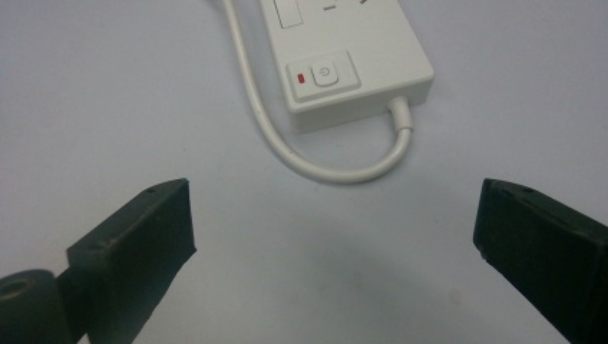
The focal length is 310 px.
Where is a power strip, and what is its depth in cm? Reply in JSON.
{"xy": [352, 59], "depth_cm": 17.9}
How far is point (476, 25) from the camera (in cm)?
21.4
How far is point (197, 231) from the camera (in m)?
0.17
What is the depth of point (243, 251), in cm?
16.7
